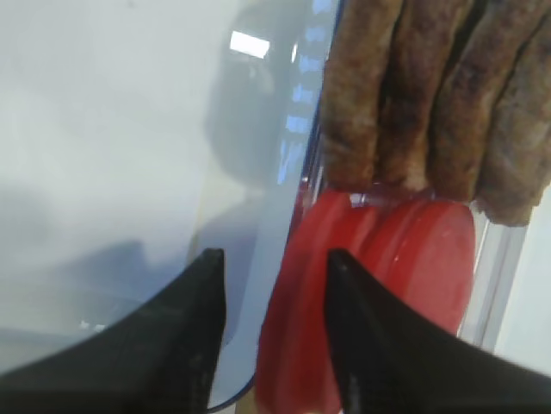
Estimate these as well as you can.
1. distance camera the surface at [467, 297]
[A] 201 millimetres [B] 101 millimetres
A
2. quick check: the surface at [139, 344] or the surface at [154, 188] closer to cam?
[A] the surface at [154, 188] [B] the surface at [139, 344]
B
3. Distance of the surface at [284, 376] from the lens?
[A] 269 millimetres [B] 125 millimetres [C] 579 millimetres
B
